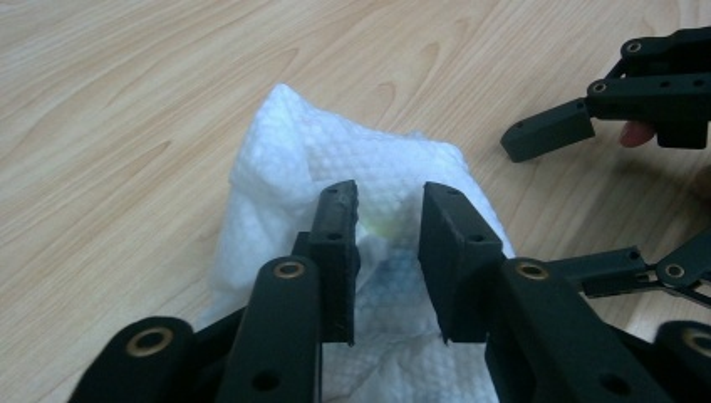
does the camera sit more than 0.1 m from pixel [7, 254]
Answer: Yep.
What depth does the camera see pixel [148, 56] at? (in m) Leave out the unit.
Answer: 0.224
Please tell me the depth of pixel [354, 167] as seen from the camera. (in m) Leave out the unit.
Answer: 0.112
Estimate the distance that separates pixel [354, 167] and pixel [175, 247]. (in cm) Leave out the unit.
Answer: 10.5
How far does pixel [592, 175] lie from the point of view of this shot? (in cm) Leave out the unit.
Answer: 19.8
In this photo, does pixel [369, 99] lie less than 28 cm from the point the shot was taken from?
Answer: Yep.
